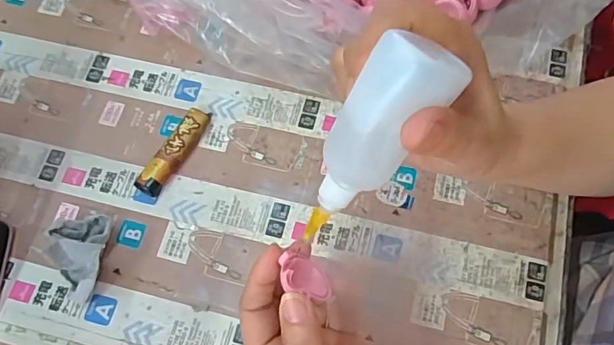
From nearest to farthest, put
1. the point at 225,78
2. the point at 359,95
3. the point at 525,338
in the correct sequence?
the point at 359,95
the point at 525,338
the point at 225,78

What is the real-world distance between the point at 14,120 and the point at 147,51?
0.13 m

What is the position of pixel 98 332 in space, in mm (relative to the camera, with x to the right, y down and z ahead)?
(-149, 115, 330)

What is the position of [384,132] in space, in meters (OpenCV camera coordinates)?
(0.030, -0.015, 0.190)

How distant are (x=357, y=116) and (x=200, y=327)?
216mm

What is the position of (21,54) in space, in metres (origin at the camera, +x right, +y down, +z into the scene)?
(-0.255, -0.104, 0.432)

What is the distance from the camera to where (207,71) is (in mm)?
424

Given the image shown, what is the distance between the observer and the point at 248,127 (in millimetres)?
400

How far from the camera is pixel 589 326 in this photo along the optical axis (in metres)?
0.30

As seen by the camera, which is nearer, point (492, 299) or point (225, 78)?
point (492, 299)

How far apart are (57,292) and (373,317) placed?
0.23 metres

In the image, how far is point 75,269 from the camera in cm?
33.3

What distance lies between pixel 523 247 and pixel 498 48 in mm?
177

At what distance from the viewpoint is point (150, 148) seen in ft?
1.29

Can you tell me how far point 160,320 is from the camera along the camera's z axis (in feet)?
1.09

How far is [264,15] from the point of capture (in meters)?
0.38

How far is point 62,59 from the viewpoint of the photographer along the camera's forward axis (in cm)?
42.9

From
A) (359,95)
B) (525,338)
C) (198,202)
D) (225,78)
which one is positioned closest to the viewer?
(359,95)

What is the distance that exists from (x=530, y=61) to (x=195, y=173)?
0.956 ft

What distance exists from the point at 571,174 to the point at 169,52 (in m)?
0.33

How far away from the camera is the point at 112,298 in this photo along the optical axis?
34.1 cm

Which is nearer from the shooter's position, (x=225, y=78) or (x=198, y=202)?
(x=198, y=202)
